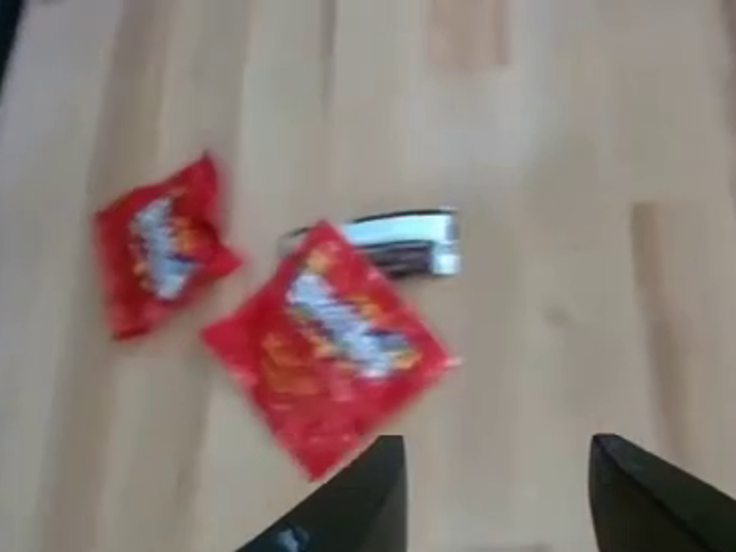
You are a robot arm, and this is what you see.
Q: Measuring how far the red pack seen at (166, 254) is from the red candy packet seen at (327, 349), with the tape's end hooked on the red pack seen at (166, 254), which way does the tape run across the photo: right or left?
A: right
Q: If the red pack seen at (166, 254) and the red candy packet seen at (327, 349) swapped places, on which side of the red candy packet seen at (327, 349) would the red pack seen at (166, 254) then be in the image, left or right?
A: right
